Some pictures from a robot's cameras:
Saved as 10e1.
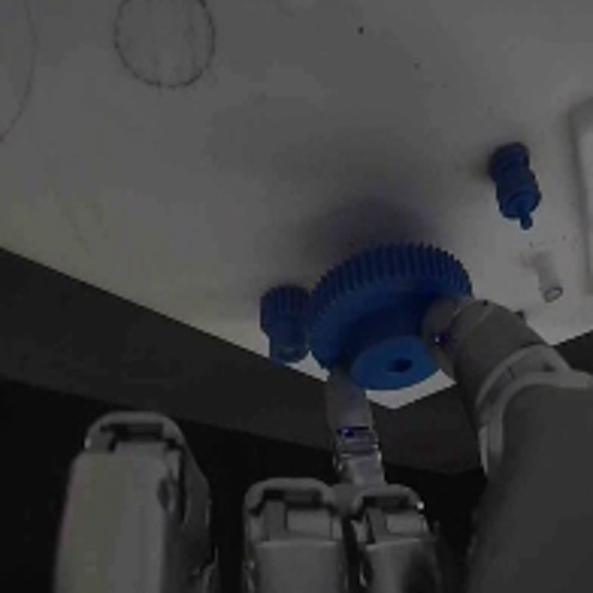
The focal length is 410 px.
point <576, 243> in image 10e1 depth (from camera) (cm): 14.8
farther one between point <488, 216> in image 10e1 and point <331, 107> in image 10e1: point <488, 216> in image 10e1
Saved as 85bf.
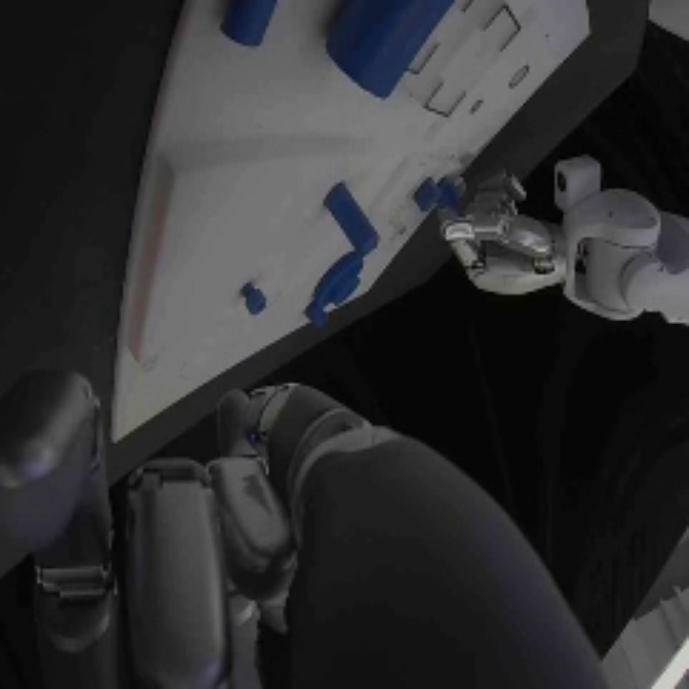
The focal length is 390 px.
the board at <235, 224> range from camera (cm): 18.8
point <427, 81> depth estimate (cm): 20.0
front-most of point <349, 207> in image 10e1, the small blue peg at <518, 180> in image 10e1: small blue peg at <518, 180> in image 10e1
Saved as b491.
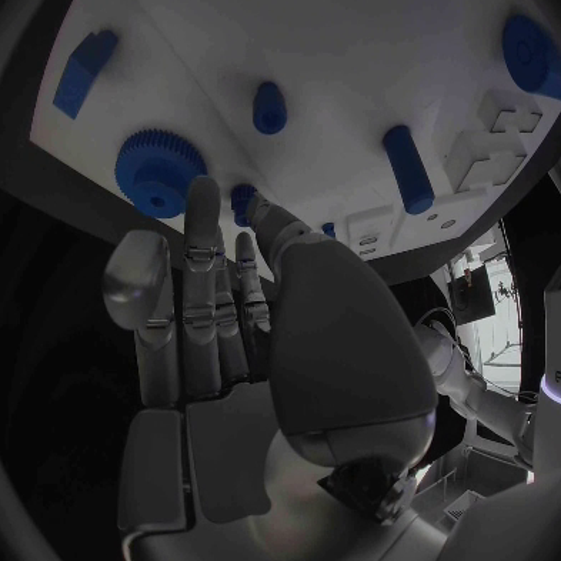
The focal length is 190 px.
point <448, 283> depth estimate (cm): 134.2
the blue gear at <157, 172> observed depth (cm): 8.8
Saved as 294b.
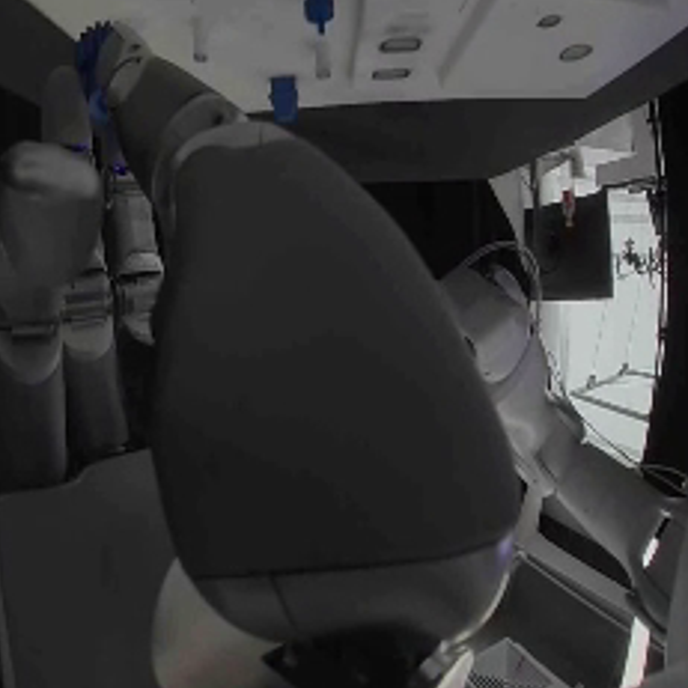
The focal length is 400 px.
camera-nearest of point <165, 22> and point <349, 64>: point <165, 22>
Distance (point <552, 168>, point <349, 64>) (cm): 174.0
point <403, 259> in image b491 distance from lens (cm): 36.0
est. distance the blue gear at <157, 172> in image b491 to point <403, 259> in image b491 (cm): 42.7
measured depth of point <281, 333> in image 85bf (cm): 41.9
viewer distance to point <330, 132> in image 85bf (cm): 21.0
